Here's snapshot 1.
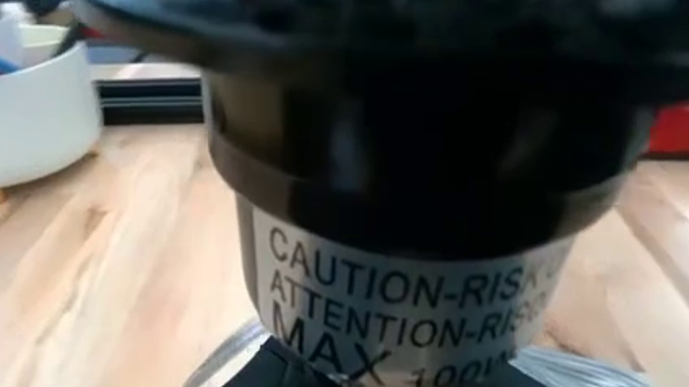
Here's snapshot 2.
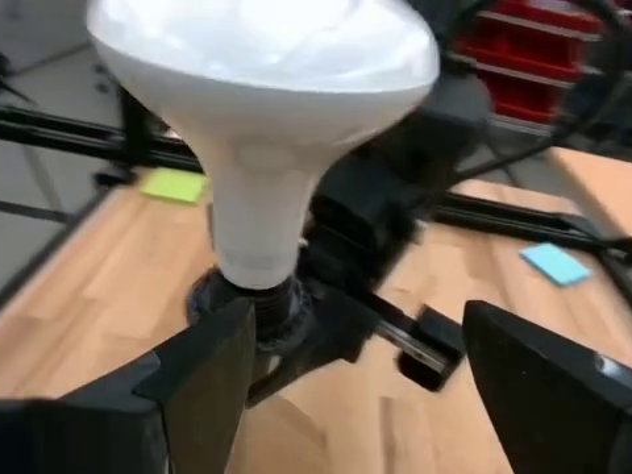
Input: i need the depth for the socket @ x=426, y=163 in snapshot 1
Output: That's 5.0 cm.
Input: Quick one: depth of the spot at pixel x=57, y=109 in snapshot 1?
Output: Roughly 38.7 cm from the viewpoint.
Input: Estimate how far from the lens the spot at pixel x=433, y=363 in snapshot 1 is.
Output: Roughly 6.1 cm.
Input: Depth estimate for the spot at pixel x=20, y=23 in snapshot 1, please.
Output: Approximately 39.4 cm.
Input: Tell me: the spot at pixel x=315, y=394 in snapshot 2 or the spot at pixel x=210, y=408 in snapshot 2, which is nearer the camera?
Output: Going with the spot at pixel x=210, y=408 in snapshot 2.
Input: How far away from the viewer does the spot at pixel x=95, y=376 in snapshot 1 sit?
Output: That's 25.2 cm.
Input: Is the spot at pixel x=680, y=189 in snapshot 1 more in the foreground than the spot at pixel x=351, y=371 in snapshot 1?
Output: no
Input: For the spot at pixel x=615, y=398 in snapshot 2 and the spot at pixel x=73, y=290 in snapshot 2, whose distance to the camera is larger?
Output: The spot at pixel x=73, y=290 in snapshot 2, it's more distant.
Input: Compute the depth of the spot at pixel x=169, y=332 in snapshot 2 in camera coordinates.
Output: Roughly 40.6 cm.
